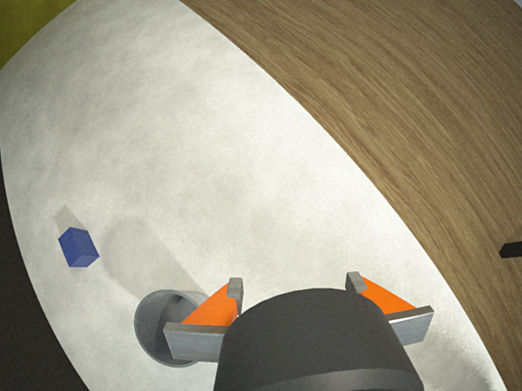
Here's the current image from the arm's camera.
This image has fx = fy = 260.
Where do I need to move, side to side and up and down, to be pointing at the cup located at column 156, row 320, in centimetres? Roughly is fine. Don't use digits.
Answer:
Left: thirteen centimetres; down: eleven centimetres
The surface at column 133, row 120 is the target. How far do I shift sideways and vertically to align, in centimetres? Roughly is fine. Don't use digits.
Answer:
Left: twenty-two centimetres; up: eleven centimetres
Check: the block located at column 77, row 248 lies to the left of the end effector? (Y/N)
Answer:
Y
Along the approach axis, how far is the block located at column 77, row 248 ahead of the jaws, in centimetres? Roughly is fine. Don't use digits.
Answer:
Twelve centimetres
